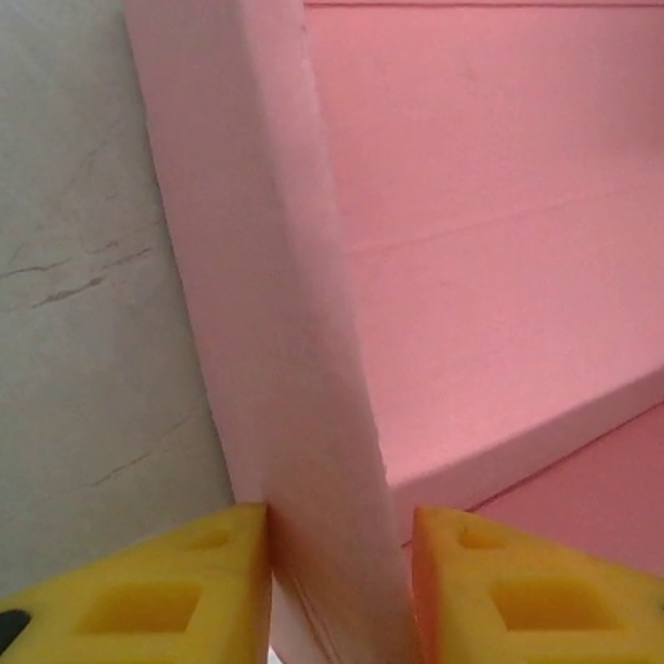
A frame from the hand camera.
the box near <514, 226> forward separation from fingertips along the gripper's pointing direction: 6.1cm
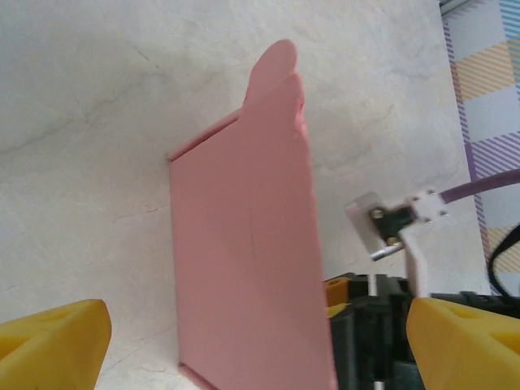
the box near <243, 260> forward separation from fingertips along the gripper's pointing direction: 5.9cm
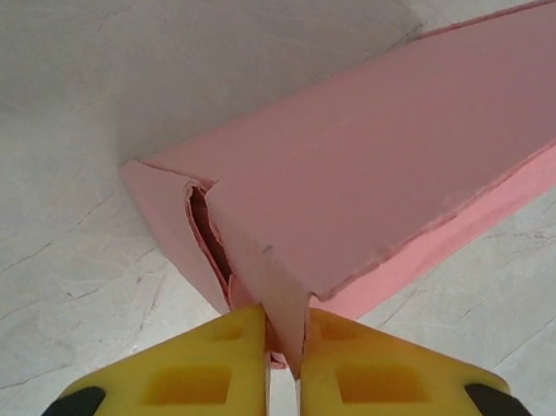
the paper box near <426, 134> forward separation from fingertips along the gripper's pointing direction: 2.1cm
